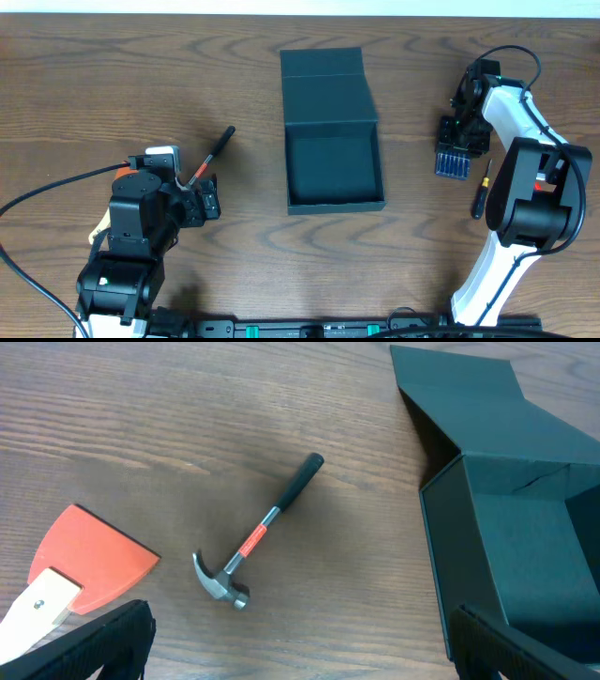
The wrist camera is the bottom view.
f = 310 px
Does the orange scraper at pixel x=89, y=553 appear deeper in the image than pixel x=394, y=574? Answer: No.
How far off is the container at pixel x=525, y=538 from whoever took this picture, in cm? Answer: 35.0 cm.
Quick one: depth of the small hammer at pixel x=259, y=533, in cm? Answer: 29.2 cm.
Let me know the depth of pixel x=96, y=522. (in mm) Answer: 275 mm.
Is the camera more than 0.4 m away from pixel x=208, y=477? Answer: No.
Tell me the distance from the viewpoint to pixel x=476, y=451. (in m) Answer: 0.284 m.
